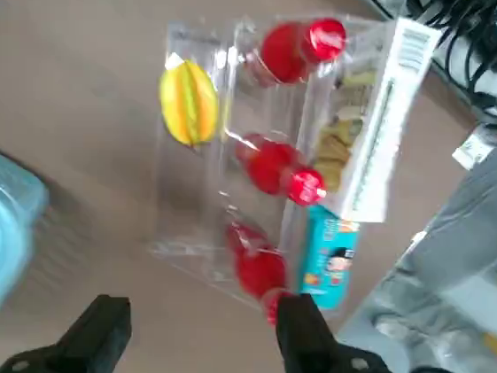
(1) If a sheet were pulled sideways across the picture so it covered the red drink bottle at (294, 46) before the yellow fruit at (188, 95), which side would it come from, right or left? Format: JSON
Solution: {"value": "right"}
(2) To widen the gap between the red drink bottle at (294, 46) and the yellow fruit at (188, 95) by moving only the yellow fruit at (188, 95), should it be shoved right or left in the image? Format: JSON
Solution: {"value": "left"}
